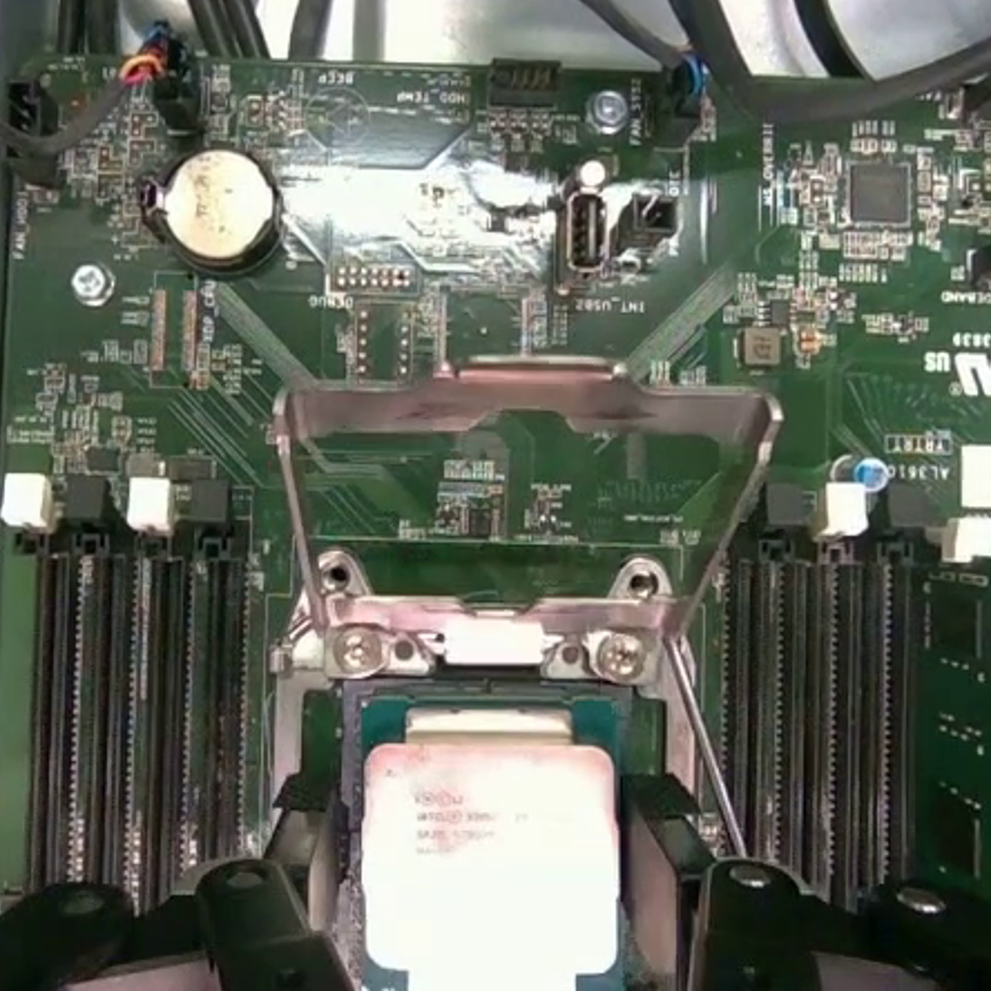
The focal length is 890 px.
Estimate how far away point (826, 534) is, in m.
0.147
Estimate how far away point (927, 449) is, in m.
0.165
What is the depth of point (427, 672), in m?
0.159
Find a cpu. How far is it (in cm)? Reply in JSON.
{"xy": [492, 858], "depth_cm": 14.3}
